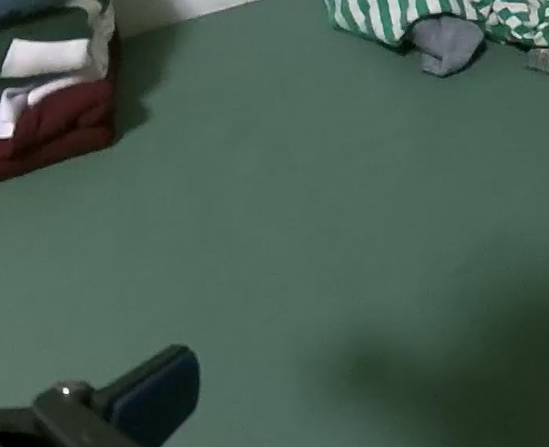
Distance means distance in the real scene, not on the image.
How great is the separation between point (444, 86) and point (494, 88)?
0.041m

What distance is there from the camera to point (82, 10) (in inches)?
17.26

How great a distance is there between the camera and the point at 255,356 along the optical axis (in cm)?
32.1

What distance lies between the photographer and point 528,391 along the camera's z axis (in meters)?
0.268

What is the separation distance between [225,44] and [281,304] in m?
0.326

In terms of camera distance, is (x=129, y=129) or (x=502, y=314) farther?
(x=129, y=129)

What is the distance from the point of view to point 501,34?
0.462 m

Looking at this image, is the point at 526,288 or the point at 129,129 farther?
the point at 129,129

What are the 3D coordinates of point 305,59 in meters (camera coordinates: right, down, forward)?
(0.025, -0.147, 0.522)

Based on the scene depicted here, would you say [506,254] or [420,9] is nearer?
[506,254]

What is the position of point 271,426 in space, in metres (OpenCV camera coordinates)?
(-0.004, 0.102, 0.289)

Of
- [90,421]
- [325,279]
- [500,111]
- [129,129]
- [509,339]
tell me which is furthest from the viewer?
[129,129]

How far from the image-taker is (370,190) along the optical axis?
1.280 ft

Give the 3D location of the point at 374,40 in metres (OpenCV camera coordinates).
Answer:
(0.087, -0.167, 0.520)

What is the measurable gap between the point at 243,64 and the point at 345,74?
0.332ft

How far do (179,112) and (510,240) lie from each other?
0.975 feet

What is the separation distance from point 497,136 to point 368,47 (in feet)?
0.547

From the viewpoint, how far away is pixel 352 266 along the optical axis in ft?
1.146

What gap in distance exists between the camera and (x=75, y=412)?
9.5 centimetres

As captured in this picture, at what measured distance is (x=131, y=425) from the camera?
0.373 ft

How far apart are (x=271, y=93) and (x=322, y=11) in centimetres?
14.6

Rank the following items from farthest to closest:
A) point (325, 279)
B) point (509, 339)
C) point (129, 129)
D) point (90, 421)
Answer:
point (129, 129) > point (325, 279) > point (509, 339) > point (90, 421)

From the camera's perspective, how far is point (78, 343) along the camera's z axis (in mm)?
352
